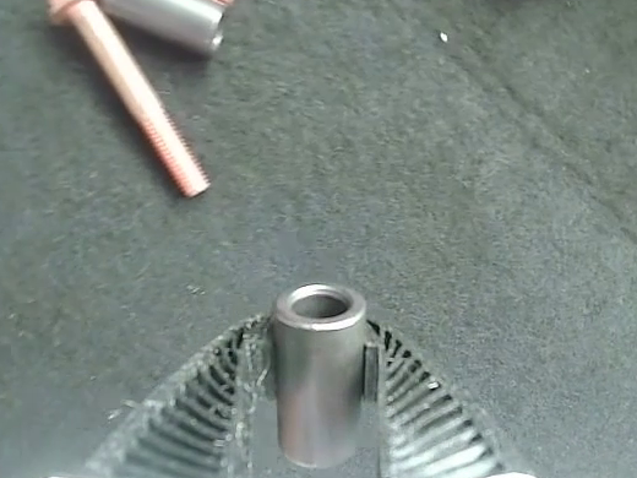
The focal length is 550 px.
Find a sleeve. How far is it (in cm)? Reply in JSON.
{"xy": [314, 391], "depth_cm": 11.9}
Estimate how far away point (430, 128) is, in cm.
20.5
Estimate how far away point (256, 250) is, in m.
0.194
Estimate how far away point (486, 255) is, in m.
0.210
